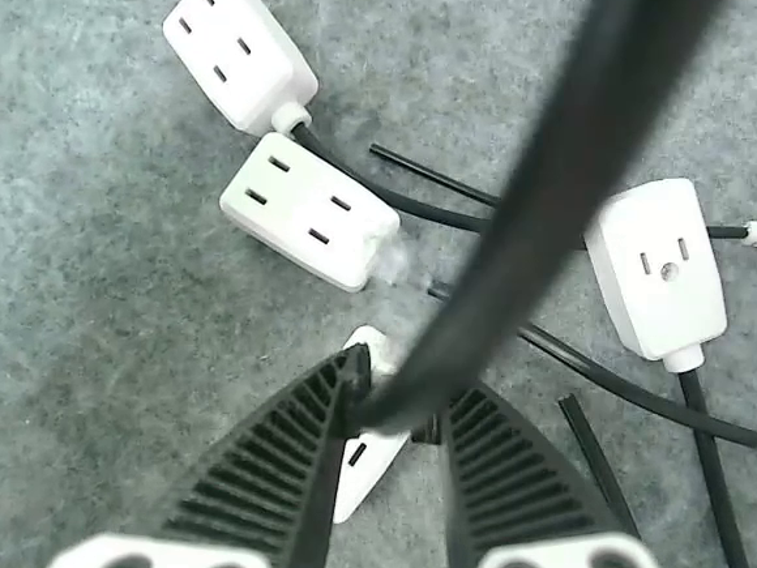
(1) how long the white plug @ (648, 243) is in cm? No need to be exact.
Solution: About 6 cm, I think.
(2) Camera-to-white plug @ (648, 243) range in cm? No need to be exact.
Solution: 17 cm from the camera.
